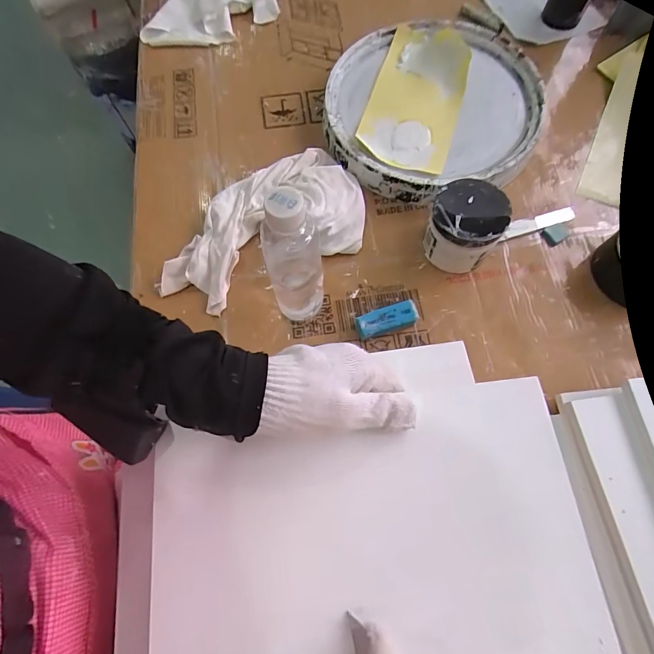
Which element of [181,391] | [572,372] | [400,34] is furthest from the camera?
[400,34]

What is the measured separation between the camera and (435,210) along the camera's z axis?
42.4 cm

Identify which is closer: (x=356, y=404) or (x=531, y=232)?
(x=356, y=404)

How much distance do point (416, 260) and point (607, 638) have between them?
37.0cm

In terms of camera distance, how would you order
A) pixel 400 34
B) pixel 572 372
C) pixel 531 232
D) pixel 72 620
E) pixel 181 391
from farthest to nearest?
pixel 400 34 > pixel 531 232 > pixel 572 372 > pixel 72 620 > pixel 181 391

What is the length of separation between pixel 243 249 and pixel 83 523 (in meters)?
0.327

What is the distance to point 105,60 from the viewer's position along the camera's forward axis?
3.337ft

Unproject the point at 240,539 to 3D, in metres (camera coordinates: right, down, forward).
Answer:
(-0.059, 0.146, 0.270)

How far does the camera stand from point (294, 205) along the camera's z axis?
0.996 ft

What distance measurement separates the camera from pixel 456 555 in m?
0.263

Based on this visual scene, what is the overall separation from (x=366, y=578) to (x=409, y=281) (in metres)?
0.320

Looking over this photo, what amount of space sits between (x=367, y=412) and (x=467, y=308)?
253 millimetres

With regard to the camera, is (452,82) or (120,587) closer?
(120,587)

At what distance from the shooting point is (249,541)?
27.0 cm

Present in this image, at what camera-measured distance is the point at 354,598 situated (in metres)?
0.256

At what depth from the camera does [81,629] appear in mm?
277

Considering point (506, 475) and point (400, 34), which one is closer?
point (506, 475)

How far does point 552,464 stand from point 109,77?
4.362 ft

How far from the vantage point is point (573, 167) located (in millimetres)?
512

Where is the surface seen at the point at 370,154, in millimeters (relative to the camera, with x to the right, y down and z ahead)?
(55, -217, 495)

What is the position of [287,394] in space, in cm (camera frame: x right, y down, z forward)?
(-2.5, 4.2, 24.9)

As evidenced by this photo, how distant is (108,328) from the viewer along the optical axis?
227mm

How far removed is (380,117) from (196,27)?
1.053 feet
